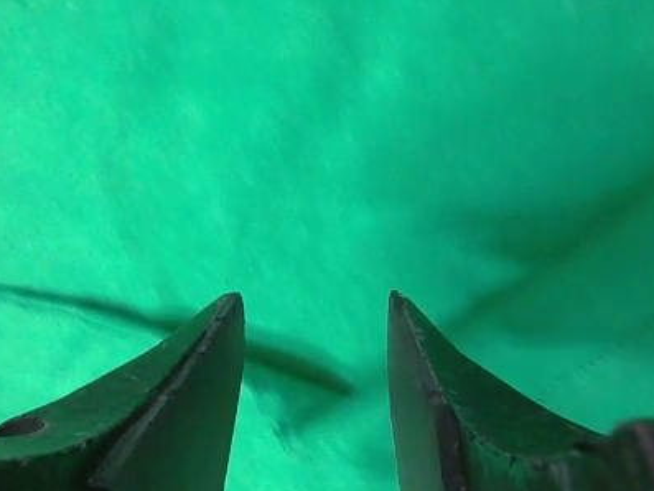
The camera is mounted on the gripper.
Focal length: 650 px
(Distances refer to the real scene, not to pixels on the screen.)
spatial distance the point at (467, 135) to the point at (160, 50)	3.6 inches
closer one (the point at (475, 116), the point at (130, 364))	the point at (130, 364)
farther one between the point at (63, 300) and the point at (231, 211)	the point at (63, 300)
